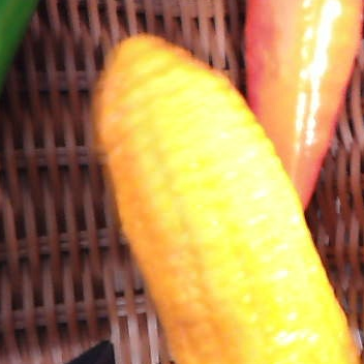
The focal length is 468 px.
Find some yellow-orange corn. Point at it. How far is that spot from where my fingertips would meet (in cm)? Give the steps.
Where the fingertips would meet: pixel (249, 350), depth ≈ 12.3 cm
Yellow-orange corn: pixel (229, 301), depth ≈ 11.2 cm
Ahead = object depth - fingertip depth = 11.2 - 12.3 = -1.1 cm
Right of the fingertips ≈ -0.5 cm
Down from the fingertips ≈ -1.5 cm
Distance = √(ahead² + right² + down²) = √((-1.1)² + (-0.5)² + (-1.5)²) = 1.9 cm
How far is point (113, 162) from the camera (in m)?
0.12
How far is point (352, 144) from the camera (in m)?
0.15
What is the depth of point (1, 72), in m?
0.12
